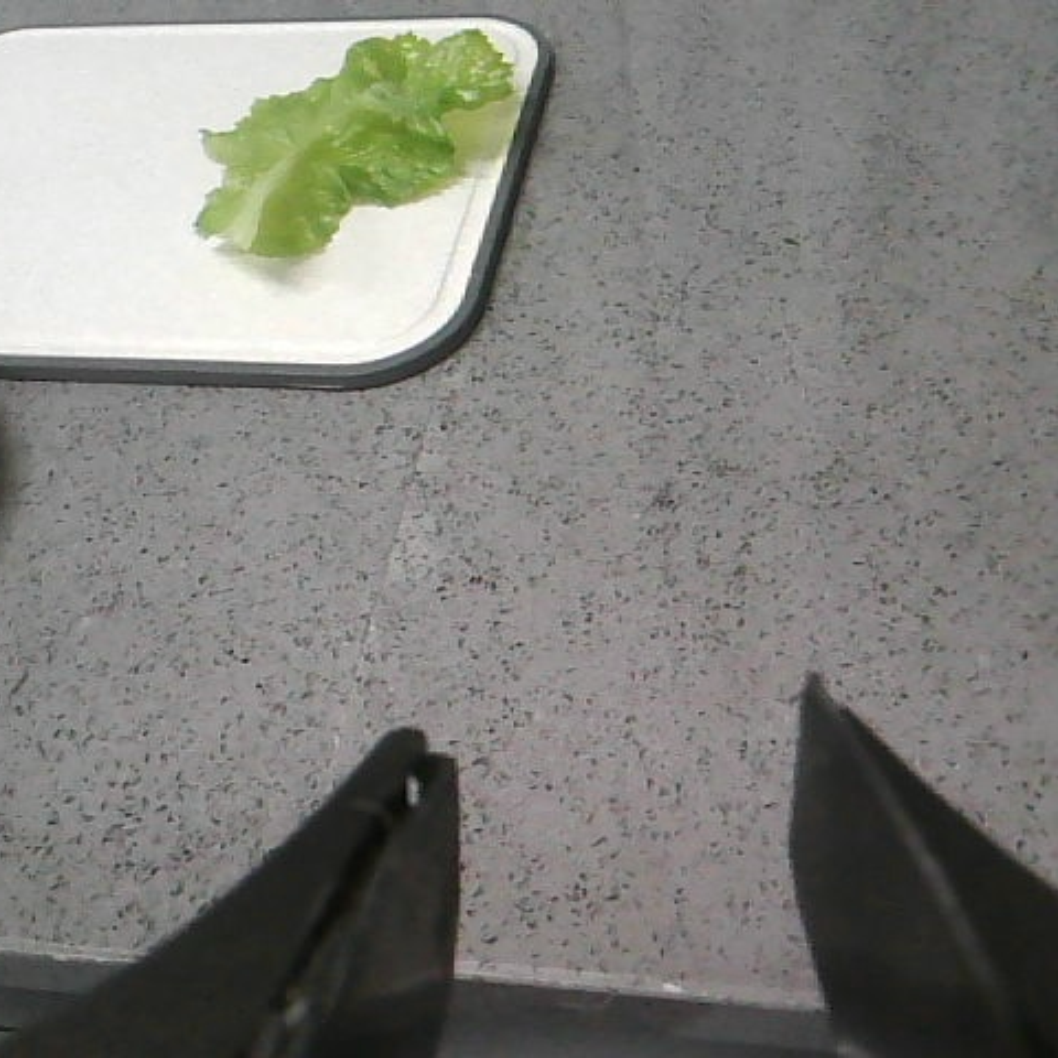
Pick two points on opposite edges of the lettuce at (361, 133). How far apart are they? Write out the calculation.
Real size ≈ 14.5 cm
Edge pixels: (197, 218), (507, 60)
Size in the image = √((507 − 197)² + (218 − 60)²) = 348 px
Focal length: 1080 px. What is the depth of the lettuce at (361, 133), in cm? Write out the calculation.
Distance from the camera = focal length × real size / size in the image = 1080 × 14.5 / 348 = 45.0 cm
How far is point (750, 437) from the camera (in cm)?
35.5
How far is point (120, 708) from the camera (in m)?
0.31
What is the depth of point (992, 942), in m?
0.07
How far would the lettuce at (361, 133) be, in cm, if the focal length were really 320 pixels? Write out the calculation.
Distance from the camera = focal length × real size / size in the image = 320 × 14.5 / 348 = 13.3 cm
